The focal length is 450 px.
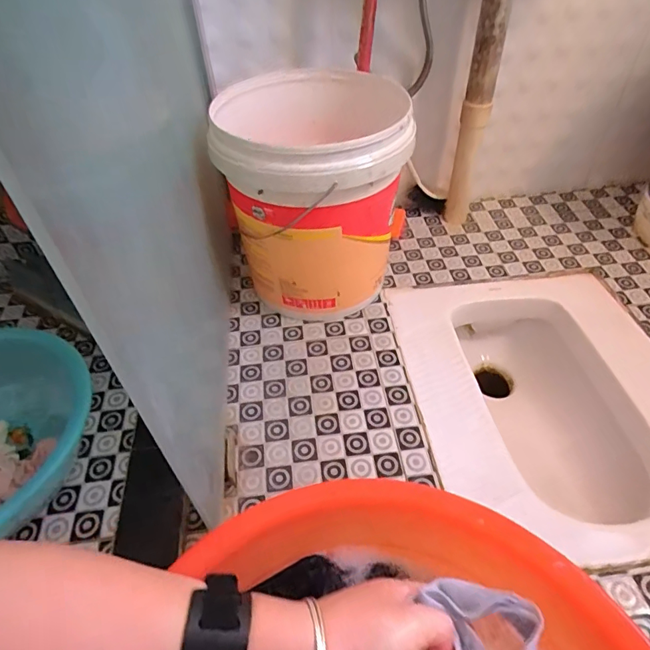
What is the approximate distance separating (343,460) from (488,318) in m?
0.411

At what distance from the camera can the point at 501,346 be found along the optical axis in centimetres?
88.6

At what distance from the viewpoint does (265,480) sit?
0.608 meters

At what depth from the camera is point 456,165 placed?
2.853 ft

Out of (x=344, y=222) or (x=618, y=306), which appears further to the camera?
(x=618, y=306)

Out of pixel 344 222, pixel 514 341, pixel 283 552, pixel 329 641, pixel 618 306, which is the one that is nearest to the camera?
pixel 329 641

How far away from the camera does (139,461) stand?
0.578 metres

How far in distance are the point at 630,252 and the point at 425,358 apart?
0.481 meters

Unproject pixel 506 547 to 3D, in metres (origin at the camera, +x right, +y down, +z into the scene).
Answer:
(0.167, 0.205, 0.417)

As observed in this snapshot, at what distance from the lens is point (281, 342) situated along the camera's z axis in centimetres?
76.9

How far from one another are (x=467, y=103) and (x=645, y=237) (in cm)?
44.1

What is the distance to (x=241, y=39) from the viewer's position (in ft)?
2.334

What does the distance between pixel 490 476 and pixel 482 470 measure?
12mm

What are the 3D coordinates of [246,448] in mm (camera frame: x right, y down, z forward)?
(-111, 175, 638)

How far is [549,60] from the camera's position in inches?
30.68

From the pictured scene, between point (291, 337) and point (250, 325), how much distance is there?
81 mm

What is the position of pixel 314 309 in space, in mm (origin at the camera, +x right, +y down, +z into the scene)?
(-19, -27, 776)

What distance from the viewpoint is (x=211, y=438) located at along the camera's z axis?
0.640 meters

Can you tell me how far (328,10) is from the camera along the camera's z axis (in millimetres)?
718

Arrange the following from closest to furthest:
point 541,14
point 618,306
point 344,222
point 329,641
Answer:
1. point 329,641
2. point 344,222
3. point 541,14
4. point 618,306

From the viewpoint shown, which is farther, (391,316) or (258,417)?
(391,316)

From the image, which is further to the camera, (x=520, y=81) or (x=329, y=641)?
(x=520, y=81)

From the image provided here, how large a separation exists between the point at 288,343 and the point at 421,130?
0.469 m
